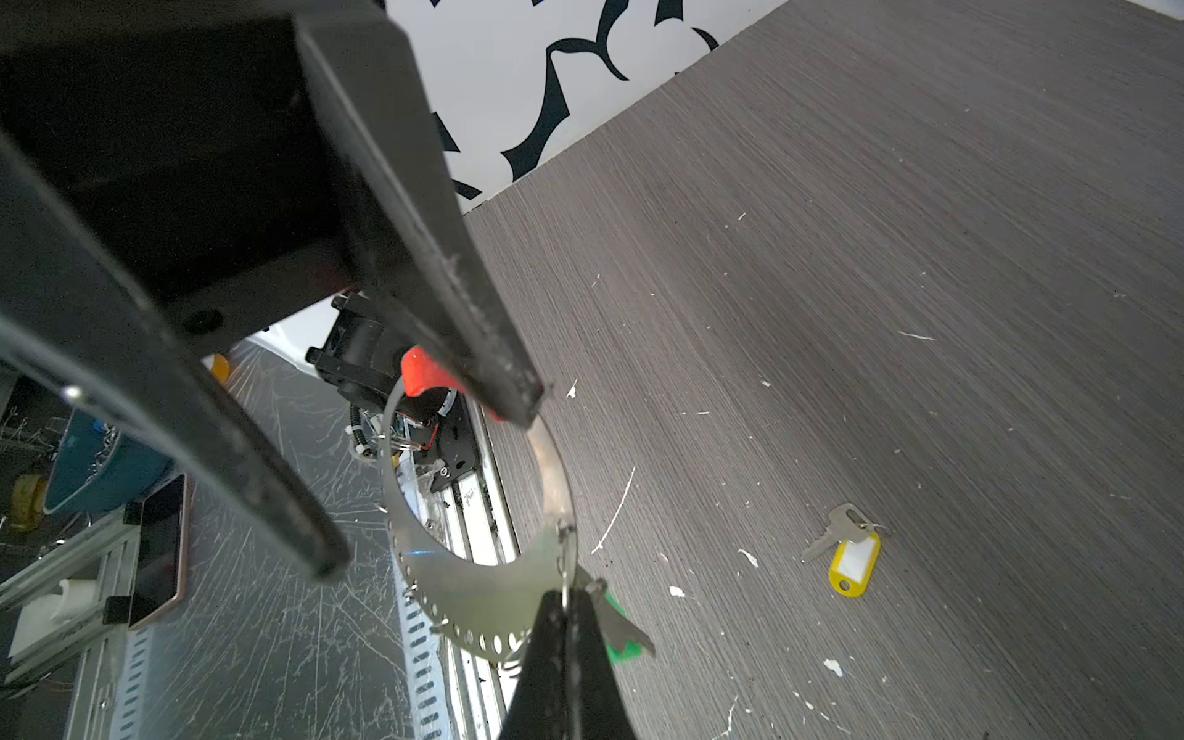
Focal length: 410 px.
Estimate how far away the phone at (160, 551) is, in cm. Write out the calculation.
Physical span ≈ 16.6 cm
Edges: (155, 618), (167, 483)
Span in the image = √((167 − 155)² + (618 − 483)²) = 136 px
Depth = focal length × physical span / span in the image = 410 × 16.6 / 136 = 50.0 cm
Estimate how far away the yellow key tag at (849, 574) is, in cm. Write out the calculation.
Physical span ≈ 3.6 cm
Edges: (842, 594), (861, 542)
Span in the image = √((861 − 842)² + (594 − 542)²) = 55 px
Depth = focal length × physical span / span in the image = 410 × 3.6 / 55 = 26.8 cm
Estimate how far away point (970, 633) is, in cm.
25.8
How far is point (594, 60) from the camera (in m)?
0.57
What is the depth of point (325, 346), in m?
0.35
